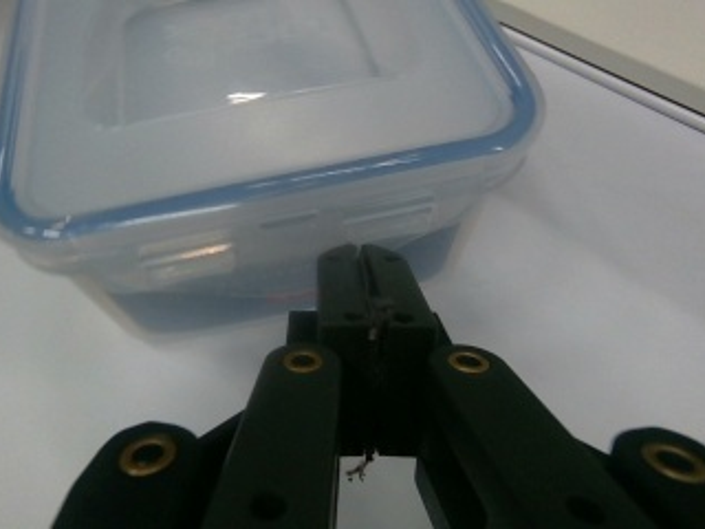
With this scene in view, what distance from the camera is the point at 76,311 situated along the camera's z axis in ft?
0.486

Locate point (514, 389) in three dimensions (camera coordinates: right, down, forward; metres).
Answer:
(0.022, 0.017, 0.069)

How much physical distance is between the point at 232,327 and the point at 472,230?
8.7 centimetres

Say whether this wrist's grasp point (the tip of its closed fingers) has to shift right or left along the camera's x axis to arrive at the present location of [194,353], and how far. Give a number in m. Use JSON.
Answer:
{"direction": "left", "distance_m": 0.047}

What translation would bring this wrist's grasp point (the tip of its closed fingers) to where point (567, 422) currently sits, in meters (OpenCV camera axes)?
(0.060, 0.037, 0.025)

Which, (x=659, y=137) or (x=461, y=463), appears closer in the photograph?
(x=461, y=463)

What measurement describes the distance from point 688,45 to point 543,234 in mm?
109

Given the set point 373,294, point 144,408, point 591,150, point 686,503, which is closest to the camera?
point 686,503

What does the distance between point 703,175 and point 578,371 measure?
0.095 m

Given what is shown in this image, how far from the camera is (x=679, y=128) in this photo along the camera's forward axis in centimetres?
19.4

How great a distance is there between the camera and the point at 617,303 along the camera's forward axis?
0.157m

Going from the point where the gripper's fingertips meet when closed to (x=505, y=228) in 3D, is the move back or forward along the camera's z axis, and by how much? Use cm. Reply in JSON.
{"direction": "forward", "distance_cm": 5.6}

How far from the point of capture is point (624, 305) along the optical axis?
15.6 centimetres

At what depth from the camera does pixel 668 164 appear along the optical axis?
0.185 meters

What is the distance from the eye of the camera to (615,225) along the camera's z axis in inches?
6.72

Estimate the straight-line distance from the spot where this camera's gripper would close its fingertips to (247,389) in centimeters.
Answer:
4.9

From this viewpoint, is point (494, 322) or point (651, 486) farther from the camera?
point (494, 322)

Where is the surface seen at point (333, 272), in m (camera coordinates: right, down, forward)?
(-0.004, 0.002, 0.096)

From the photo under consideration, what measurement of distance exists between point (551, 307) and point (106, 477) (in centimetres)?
13.7

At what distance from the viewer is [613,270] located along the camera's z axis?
0.533 feet

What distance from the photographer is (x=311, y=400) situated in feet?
0.210

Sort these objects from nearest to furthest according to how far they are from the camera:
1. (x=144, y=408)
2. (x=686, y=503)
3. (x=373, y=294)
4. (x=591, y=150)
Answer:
1. (x=686, y=503)
2. (x=373, y=294)
3. (x=144, y=408)
4. (x=591, y=150)

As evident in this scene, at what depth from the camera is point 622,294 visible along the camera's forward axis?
0.158 metres

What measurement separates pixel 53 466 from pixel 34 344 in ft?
0.130

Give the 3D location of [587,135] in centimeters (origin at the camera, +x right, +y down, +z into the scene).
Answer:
(8.9, -4.9, 19.1)

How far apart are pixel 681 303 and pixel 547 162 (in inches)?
2.52

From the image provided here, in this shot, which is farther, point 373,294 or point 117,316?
point 117,316
